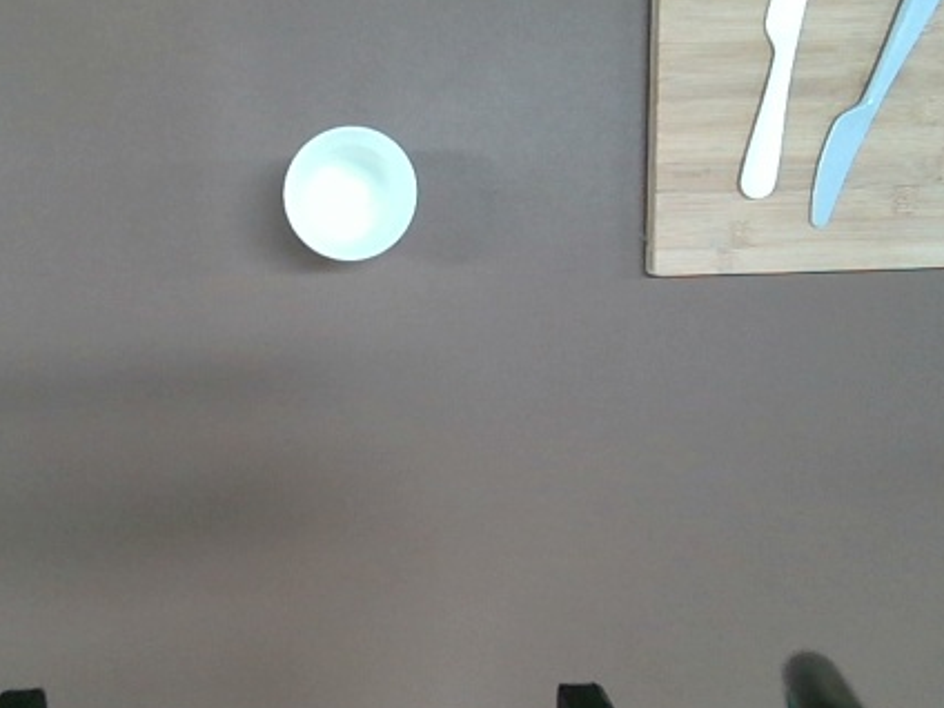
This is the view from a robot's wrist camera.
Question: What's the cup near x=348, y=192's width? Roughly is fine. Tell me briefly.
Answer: In reality, the cup near x=348, y=192 is 3 inches wide.

